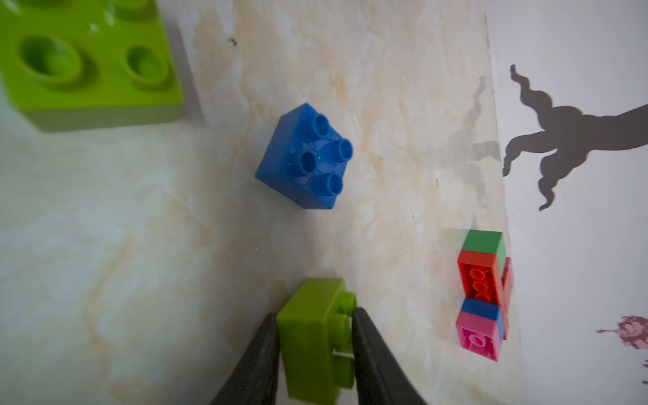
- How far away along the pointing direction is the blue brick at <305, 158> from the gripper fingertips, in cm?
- 2.4 cm along the approach axis.
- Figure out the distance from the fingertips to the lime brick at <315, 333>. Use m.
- The lime brick at <315, 333> is 0.016 m away.
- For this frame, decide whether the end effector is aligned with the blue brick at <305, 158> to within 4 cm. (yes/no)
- No
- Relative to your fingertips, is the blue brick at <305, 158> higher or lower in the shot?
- The blue brick at <305, 158> is higher in the shot.
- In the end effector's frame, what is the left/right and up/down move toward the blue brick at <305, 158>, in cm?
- Go 0.5 cm to the left and 6.0 cm up.
